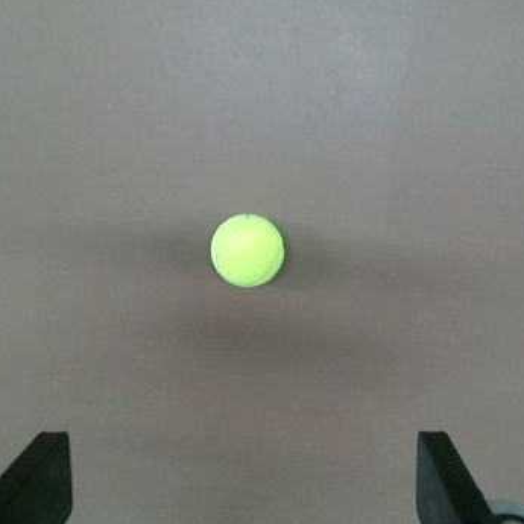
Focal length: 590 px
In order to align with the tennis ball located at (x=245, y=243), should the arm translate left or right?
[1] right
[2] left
2
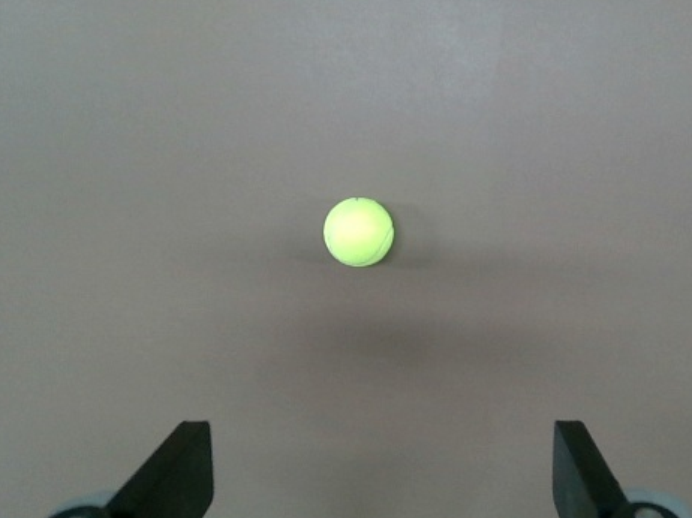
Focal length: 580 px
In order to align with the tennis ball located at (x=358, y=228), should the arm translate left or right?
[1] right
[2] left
2
